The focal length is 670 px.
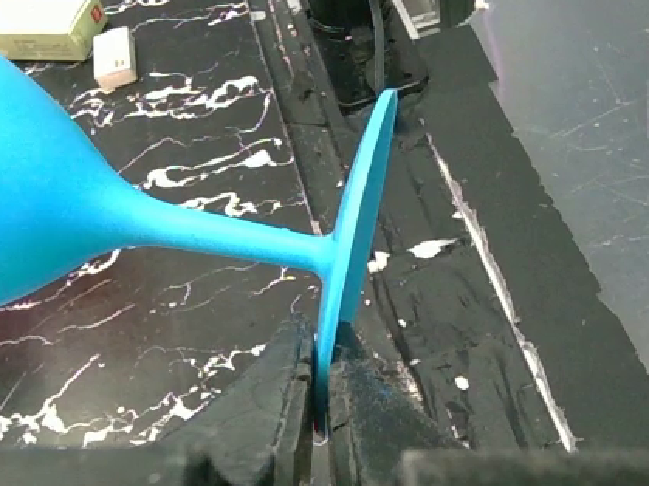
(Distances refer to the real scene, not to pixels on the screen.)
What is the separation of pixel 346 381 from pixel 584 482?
0.071 meters

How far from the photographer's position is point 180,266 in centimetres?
45.4

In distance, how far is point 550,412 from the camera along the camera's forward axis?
0.356m

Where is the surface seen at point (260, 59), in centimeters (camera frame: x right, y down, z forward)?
(-5.1, -14.9, 54.6)

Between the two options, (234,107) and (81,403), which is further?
(234,107)

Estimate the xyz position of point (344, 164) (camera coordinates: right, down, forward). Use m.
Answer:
(0.015, -0.055, 0.476)

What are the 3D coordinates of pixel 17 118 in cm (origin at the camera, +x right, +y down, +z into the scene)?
(-6.6, -2.7, 14.5)

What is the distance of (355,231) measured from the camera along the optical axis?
0.136m

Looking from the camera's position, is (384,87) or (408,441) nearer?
(408,441)

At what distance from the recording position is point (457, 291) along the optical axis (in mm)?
404

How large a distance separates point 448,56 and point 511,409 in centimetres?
27.1

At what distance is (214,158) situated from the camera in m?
0.498

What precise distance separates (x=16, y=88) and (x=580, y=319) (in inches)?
12.63

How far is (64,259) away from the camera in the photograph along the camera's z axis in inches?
5.92

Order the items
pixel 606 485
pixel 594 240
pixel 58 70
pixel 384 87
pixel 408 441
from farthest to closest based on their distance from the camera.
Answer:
pixel 58 70 > pixel 384 87 > pixel 594 240 > pixel 408 441 > pixel 606 485

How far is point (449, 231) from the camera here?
0.427 metres

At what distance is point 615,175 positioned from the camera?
1.389 feet

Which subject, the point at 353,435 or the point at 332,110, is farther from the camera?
the point at 332,110

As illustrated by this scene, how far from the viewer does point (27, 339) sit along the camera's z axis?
0.447 m

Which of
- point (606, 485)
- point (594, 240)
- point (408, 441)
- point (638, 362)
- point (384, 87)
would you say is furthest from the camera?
point (384, 87)

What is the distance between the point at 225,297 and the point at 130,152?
0.527ft

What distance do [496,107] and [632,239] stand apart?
0.133 metres

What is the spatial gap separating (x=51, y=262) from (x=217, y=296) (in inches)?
11.31
